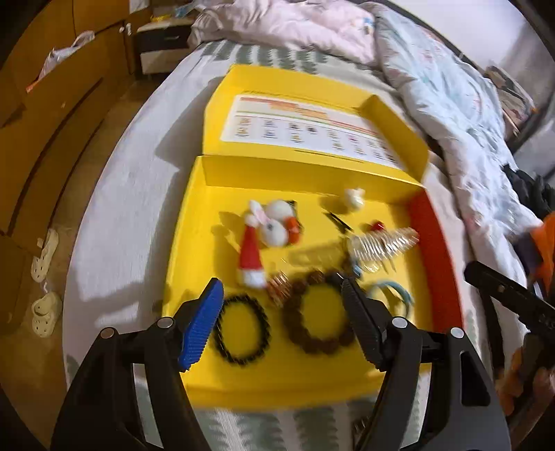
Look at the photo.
Q: What's the camera depth reading for the box lid at <312, 128>?
1: 29.9 cm
2: 15.4 cm
A: 1
Q: So how far away from us is the spot at pixel <200, 394> in this picture?
1: 22.0 cm
2: 9.0 cm
3: 34.5 cm
4: 14.0 cm
A: 4
Q: What's the camera depth reading for the white bunny clip at <274, 226>?
1: 11.1 cm
2: 42.4 cm
3: 21.7 cm
A: 3
Q: How far into the scene is the spot at pixel <140, 316>, counting from the camera?
1: 30.9 cm
2: 17.5 cm
A: 2
Q: Tell me the distance between the camera and the red Santa-hat clip at <250, 258>.
1: 20.1 cm
2: 9.2 cm
A: 1
Q: what depth is the open yellow box at <194, 243> at
1: 22.4 cm
2: 45.8 cm
3: 10.9 cm
A: 1
Q: Is the spot at pixel <447, 304> more remote from the camera than the spot at pixel <424, 274>?
1: Yes
2: No
A: 2
Q: Is the spot at pixel <365, 72> more in the foreground than the spot at pixel <129, 267>?
1: Yes
2: No
A: 2
